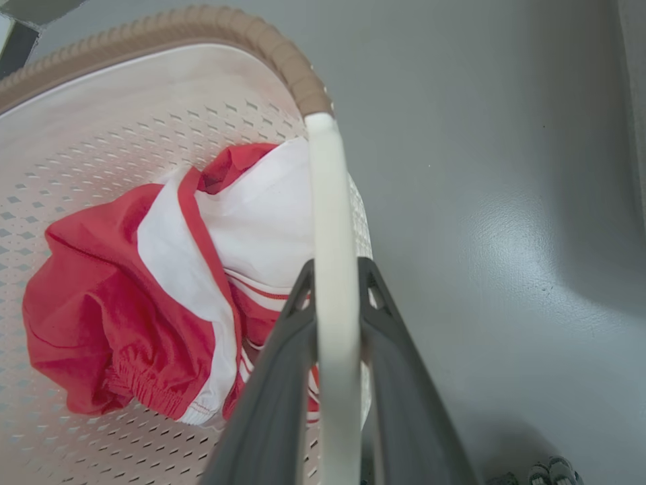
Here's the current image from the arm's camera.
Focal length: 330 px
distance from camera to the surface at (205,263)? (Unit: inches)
7.9 in.
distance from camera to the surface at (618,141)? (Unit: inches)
11.5 in.
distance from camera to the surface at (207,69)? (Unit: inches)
5.9 in.
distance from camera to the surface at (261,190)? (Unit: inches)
7.8 in.
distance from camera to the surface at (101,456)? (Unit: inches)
8.8 in.
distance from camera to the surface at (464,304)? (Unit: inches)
12.4 in.
